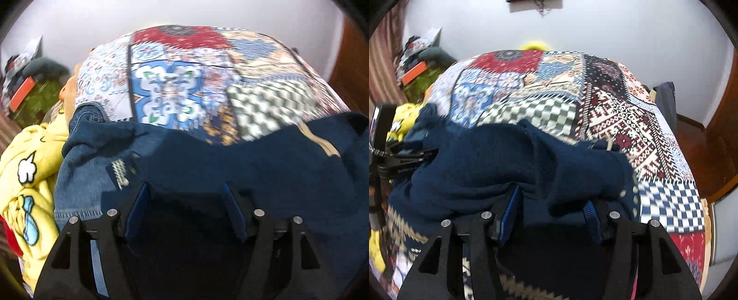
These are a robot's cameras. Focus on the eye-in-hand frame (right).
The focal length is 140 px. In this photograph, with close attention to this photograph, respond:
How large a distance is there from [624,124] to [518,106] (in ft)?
0.733

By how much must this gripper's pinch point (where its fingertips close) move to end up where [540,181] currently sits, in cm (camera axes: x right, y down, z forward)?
(-0.7, -1.5, -2.1)

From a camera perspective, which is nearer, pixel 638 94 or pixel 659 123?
pixel 659 123

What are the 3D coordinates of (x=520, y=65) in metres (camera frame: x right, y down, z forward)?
(-0.092, -0.277, 0.383)

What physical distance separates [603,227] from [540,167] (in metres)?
0.064

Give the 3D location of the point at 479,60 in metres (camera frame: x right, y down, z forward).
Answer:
(-0.245, -0.324, 0.375)

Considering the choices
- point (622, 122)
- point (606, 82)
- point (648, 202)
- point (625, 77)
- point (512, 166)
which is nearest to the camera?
point (512, 166)

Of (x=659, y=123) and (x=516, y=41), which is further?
(x=516, y=41)

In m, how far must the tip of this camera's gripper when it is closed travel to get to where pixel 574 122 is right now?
0.158

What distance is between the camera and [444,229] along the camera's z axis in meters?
0.052

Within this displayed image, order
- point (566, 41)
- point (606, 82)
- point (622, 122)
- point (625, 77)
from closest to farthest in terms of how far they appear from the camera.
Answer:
point (622, 122) < point (606, 82) < point (625, 77) < point (566, 41)

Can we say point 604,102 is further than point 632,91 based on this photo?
No

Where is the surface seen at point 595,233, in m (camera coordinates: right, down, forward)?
(0.027, 0.047, 0.070)

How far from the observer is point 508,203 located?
85 millimetres

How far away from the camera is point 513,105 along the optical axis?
0.263 metres

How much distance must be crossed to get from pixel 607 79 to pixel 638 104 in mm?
110

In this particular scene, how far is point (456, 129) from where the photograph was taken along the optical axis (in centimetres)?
30.8

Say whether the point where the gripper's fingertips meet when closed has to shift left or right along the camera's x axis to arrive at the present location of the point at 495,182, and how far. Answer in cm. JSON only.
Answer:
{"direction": "left", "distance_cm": 4.6}

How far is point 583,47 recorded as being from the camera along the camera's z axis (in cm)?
86.0

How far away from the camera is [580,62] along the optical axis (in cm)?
34.7

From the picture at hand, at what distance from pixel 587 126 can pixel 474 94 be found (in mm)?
309

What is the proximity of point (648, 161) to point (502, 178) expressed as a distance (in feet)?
0.823

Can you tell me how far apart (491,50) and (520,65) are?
0.962m

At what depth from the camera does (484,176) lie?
0.111 metres

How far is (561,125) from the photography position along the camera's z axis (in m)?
0.248

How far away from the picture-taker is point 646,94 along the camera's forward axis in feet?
1.153

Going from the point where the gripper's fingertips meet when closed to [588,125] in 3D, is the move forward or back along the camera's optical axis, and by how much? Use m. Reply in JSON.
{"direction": "forward", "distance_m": 0.127}
